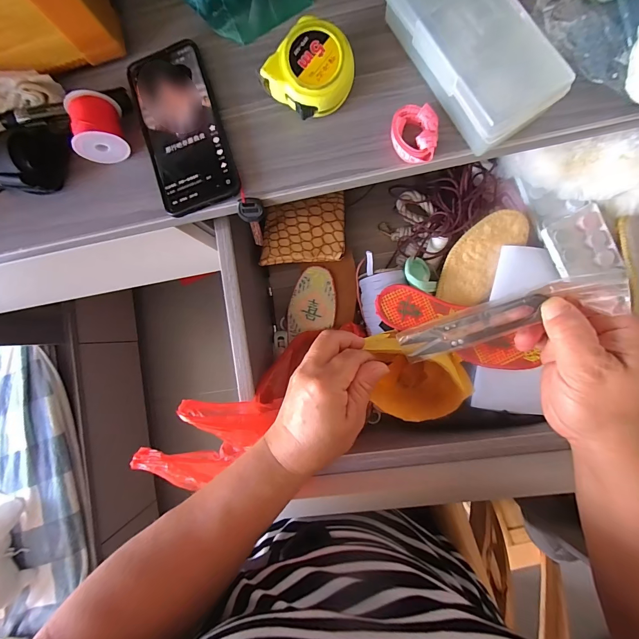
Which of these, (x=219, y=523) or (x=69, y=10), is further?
(x=69, y=10)

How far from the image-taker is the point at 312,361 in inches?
10.15

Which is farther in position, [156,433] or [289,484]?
[156,433]

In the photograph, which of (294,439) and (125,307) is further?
(125,307)

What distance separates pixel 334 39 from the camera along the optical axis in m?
0.275

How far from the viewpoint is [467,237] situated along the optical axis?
42.2 centimetres

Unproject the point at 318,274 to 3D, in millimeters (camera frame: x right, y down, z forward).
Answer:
(-1, -65, 470)

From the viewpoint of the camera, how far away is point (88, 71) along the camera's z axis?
34.5cm

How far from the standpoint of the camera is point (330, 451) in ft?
0.792

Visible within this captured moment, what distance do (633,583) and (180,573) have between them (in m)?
0.288

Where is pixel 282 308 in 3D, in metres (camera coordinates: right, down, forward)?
(-0.059, -0.017, 0.521)

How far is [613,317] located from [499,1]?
25.4cm

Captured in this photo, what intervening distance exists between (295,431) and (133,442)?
99.7 centimetres

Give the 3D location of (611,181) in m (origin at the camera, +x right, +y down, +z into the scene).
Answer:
(0.330, -0.156, 0.367)

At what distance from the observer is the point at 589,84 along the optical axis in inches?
10.88

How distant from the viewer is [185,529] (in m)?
0.230

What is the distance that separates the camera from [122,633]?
196mm

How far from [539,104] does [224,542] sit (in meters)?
0.408

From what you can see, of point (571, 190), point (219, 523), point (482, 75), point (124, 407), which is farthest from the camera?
point (124, 407)

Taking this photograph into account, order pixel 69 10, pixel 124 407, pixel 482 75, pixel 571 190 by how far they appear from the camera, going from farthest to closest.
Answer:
pixel 124 407 → pixel 571 190 → pixel 69 10 → pixel 482 75

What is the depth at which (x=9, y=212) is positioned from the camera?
0.391 meters

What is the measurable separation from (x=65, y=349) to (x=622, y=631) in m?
1.091

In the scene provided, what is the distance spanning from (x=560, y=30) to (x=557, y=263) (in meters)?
0.226
